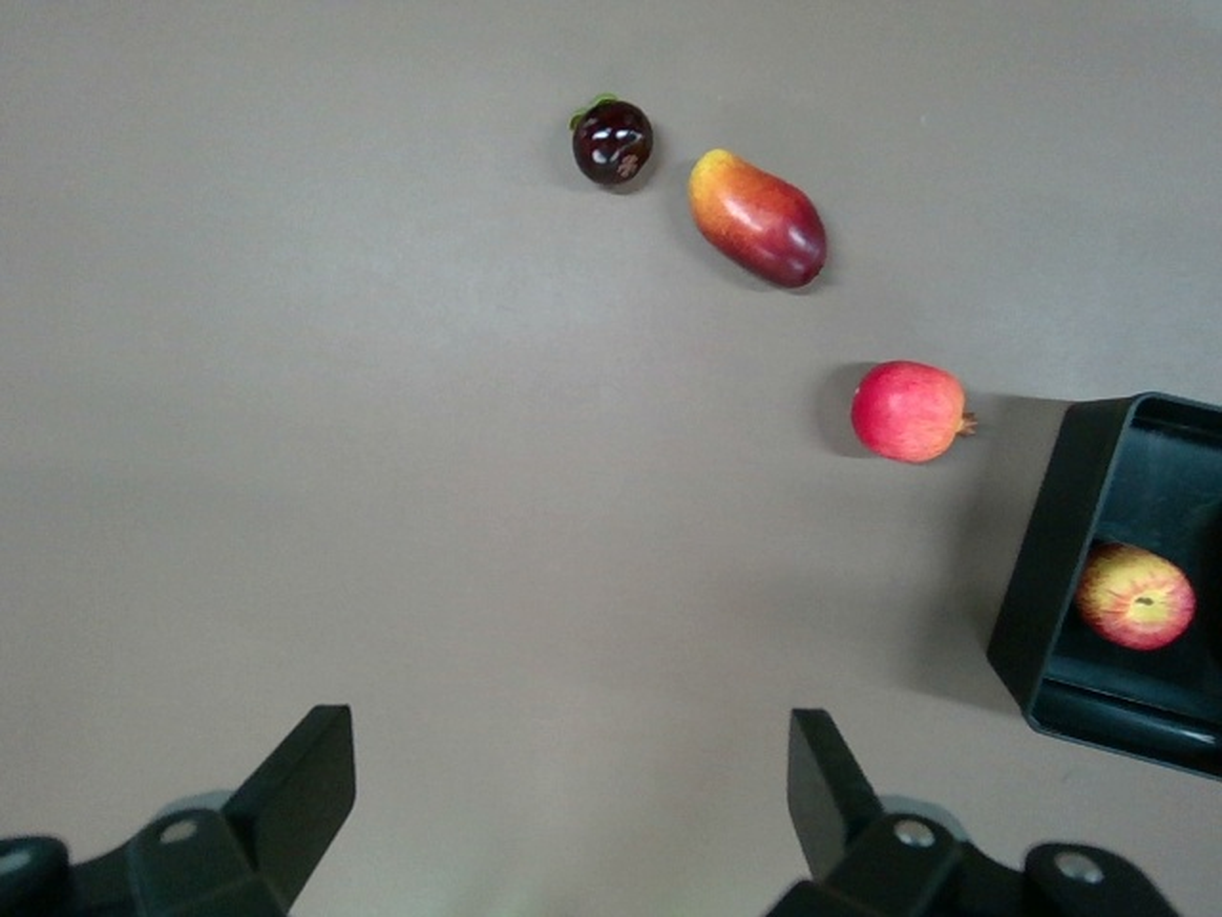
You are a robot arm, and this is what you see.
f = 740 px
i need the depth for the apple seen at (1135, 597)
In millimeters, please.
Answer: 521 mm
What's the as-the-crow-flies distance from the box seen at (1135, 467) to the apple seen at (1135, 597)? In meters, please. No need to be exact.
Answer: 0.11 m
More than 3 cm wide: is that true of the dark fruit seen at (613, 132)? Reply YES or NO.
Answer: YES
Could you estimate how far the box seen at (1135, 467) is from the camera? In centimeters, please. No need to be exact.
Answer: 57 cm
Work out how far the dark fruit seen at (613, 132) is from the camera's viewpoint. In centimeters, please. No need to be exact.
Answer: 54 cm
